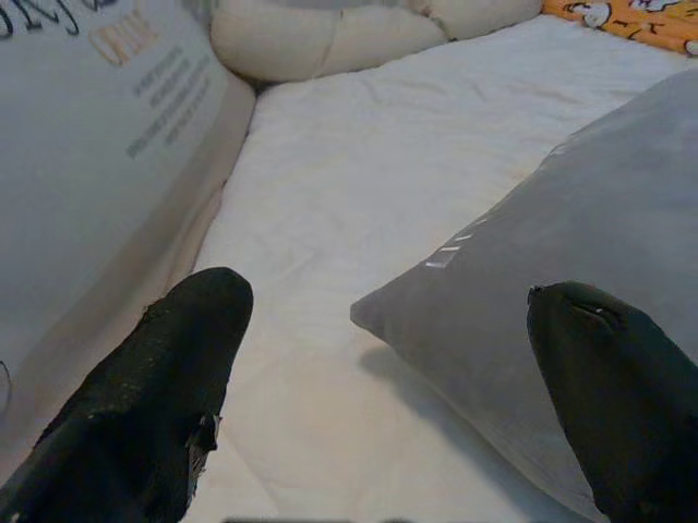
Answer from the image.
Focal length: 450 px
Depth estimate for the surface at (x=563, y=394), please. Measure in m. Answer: About 0.085 m.
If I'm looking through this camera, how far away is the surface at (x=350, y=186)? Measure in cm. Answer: About 56.7 cm.
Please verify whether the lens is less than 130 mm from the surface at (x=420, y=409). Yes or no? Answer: No.
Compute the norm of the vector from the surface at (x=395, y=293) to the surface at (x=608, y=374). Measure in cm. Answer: About 20.3 cm.
